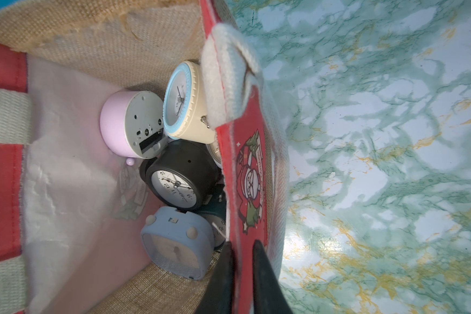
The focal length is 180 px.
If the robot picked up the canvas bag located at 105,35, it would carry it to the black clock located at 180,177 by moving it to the right in the frame.
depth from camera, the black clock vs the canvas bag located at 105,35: farther
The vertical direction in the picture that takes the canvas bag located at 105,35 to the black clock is down.
